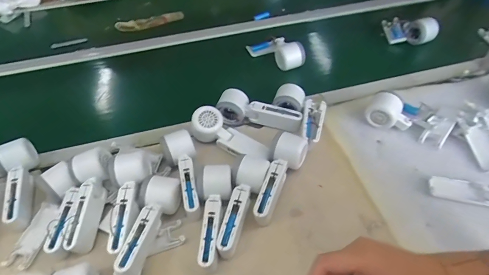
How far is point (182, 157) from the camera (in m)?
0.506
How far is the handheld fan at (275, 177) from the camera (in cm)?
51.3
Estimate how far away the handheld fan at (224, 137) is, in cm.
57.0
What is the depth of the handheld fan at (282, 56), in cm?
75.9
